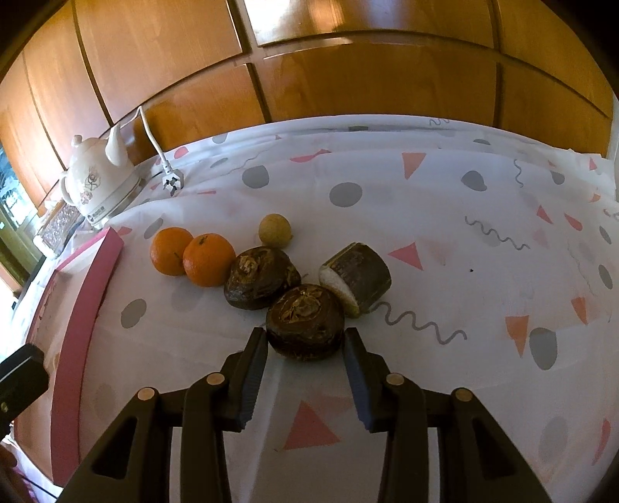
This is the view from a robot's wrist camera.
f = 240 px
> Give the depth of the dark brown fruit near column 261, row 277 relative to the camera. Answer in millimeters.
The dark brown fruit near column 261, row 277 sits about 135 millimeters away.
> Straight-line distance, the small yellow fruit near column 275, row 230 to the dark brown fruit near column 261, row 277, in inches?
Close to 1.9 inches.
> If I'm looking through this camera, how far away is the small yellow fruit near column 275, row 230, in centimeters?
About 17.0 centimeters.
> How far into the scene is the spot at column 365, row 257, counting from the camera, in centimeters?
Maybe 12.2 centimeters.
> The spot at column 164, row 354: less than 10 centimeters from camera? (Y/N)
N.
